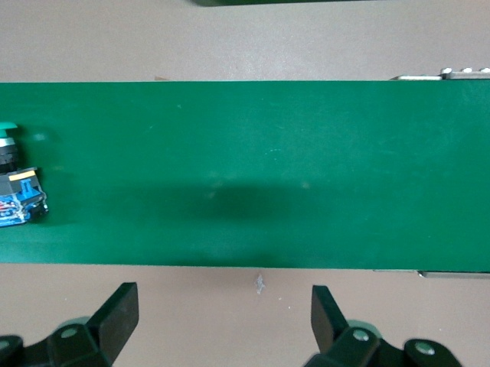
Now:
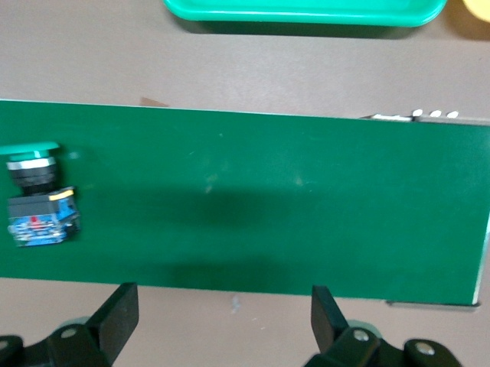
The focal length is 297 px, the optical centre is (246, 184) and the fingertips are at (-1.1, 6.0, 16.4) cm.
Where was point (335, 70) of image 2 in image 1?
[354, 36]
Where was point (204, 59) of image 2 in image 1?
[217, 33]
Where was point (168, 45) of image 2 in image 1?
[179, 21]
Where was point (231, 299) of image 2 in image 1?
[256, 279]
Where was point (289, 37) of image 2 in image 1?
[305, 3]
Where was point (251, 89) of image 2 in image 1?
[267, 62]
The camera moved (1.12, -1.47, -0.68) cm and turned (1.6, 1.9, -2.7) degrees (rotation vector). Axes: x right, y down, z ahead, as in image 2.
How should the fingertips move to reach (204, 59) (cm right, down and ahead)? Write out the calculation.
Same point in image 1: (217, 33)
Lens distortion: small
Corrected for the turn = (217, 33) rotated by (-1.6, -1.9, 2.7) degrees = (214, 41)
Shift in y = 41 − 59 = -18 px
Pixels from centre = 41 − 184 = -143 px
Depth = (focal length × move down − pixels from centre × move ahead) ÷ shift = (297 × (-1.47) − (-143) × (-0.68)) ÷ (-18) = (-436.59 − 97.24) ÷ (-18) = -533.83 ÷ (-18) = 29.7 cm
Right of the camera ≈ -4.2 cm
Down from the camera ≈ -12.7 cm
Offset = (right, down, depth) − fingertips = (-4.2, -12.7, 29.7) − (-1.1, 6.0, 16.4) = (-3.1, -18.7, 13.3) cm
Between the fingers? no
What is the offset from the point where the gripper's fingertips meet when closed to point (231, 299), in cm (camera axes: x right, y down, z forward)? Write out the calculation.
Same point in image 1: (256, 279)
Lens distortion: small
Corrected for the turn = (256, 279) rotated by (-1.6, -1.9, 2.7) degrees = (241, 288)
Shift in y = 288 − 299 = -11 px
Pixels from centre = 288 − 184 = 104 px
Depth = (focal length × move down − pixels from centre × move ahead) ÷ shift = (297 × (-1.47) − 104 × (-0.68)) ÷ (-11) = (-436.59 − (-70.72)) ÷ (-11) = -365.87 ÷ (-11) = 33.3 cm
Right of the camera = (x − centre x) × depth ÷ focal length = (231 − 246) × 33.3 ÷ 297 = -1.7 cm
Down from the camera = (y − centre y) × depth ÷ focal length = (299 − 184) × 33.3 ÷ 297 = 12.9 cm
Offset = (right, down, depth) − fingertips = (-1.7, 12.9, 33.3) − (-1.1, 6.0, 16.4) = (-0.6, 6.9, 16.9) cm
Between the fingers? no
